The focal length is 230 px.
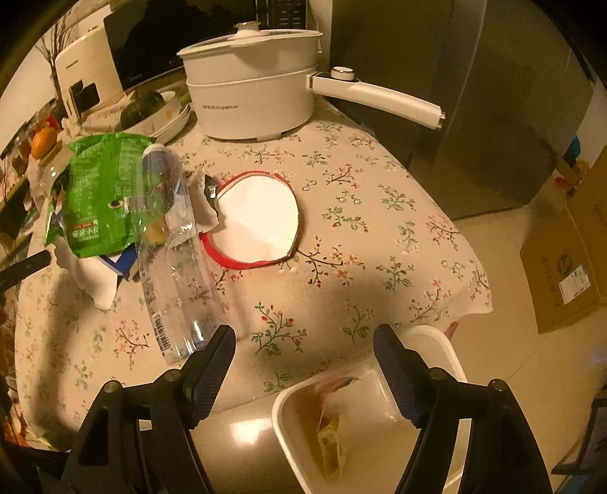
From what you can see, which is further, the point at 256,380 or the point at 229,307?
the point at 229,307

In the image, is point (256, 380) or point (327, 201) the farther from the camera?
point (327, 201)

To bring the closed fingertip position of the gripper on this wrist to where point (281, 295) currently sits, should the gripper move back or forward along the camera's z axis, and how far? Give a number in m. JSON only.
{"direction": "forward", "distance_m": 0.083}

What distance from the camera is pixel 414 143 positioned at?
16.19 inches

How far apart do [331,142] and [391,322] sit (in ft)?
0.935

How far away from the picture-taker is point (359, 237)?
245 millimetres

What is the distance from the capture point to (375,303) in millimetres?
209

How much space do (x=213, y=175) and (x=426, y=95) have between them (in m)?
0.413

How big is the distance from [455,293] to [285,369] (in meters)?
0.193

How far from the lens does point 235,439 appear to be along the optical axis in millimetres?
388

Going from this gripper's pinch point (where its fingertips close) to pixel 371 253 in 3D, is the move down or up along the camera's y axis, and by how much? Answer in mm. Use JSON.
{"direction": "up", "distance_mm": 51}

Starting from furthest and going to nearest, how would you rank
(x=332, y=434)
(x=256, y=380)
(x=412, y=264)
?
(x=332, y=434)
(x=412, y=264)
(x=256, y=380)

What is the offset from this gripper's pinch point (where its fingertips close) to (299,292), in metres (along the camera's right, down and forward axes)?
(-0.006, -0.014, 0.085)

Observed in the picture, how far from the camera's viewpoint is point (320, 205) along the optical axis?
266 millimetres

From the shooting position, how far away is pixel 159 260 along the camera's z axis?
0.227 meters

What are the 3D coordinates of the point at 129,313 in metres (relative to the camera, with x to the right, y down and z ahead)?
(-0.191, 0.050, 0.199)

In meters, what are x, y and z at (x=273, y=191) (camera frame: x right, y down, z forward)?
(-0.033, -0.081, 0.240)

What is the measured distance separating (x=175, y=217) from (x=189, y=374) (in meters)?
0.199

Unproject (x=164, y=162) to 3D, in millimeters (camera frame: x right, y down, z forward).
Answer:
(-153, -114, 203)

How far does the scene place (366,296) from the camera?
212 millimetres

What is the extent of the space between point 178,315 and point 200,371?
15.0 cm

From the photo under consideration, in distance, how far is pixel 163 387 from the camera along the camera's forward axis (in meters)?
0.065

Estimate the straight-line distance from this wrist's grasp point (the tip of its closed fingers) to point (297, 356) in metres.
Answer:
0.068

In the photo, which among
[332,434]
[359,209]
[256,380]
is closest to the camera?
[256,380]

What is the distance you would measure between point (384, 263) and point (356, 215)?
0.067m

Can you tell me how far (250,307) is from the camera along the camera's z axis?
0.206m
